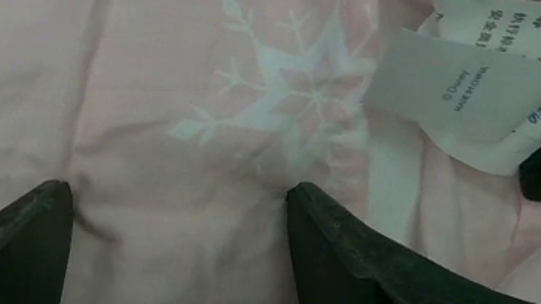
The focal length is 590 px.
For the fingertips to be even with the white snowflake near (310, 85), the arm must advance 0.027 meters.
The lateral shift required before the jaws line up with the white snowflake near (310, 85) is 0.035 meters right.
